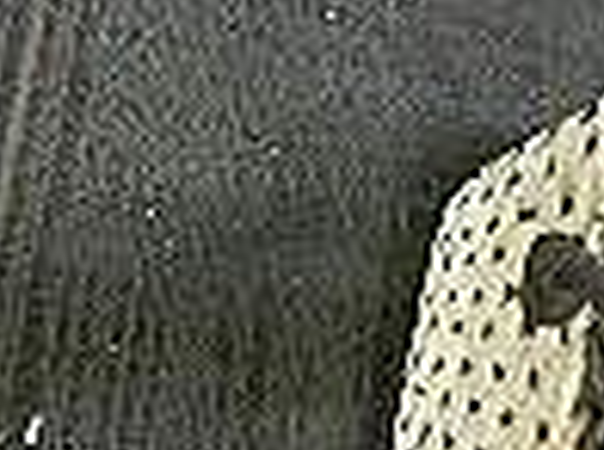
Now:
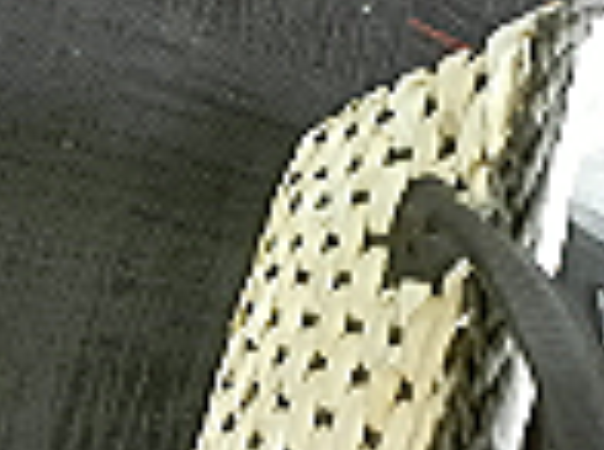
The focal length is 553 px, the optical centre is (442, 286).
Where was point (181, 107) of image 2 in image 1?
[342, 197]
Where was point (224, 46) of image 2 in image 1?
[371, 137]
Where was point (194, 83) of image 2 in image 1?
[350, 174]
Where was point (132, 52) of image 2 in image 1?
[300, 159]
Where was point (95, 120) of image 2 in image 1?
[278, 220]
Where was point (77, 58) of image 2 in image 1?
[260, 173]
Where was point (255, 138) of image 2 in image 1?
[405, 212]
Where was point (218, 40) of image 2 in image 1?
[365, 133]
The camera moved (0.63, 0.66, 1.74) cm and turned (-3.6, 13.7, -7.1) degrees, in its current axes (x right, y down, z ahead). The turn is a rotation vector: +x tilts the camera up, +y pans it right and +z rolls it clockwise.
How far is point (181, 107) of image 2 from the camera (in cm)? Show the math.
Same point in image 1: (342, 197)
Lens distortion: small
Corrected for the turn = (342, 197) rotated by (3.6, -13.7, 7.1) degrees = (210, 131)
Disparity in x = 210 − 181 = 29 px
Pixels from centre = 210 − 442 = -232 px
Depth = (focal length × move right − pixels from centre × move ahead) / disparity = (553 × 0.63 − (-232) × 1.74) / 29 = (348.39 − (-403.68)) / 29 = 752.07 / 29 = 25.9 cm
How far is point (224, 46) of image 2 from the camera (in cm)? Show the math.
Same point in image 1: (371, 137)
Lens distortion: small
Corrected for the turn = (371, 137) rotated by (3.6, -13.7, 7.1) degrees = (250, 72)
Disparity in x = 250 − 224 = 26 px
Pixels from centre = 250 − 442 = -192 px
Depth = (focal length × move right − pixels from centre × move ahead) / disparity = (553 × 0.63 − (-192) × 1.74) / 26 = (348.39 − (-334.08)) / 26 = 682.47 / 26 = 26.2 cm
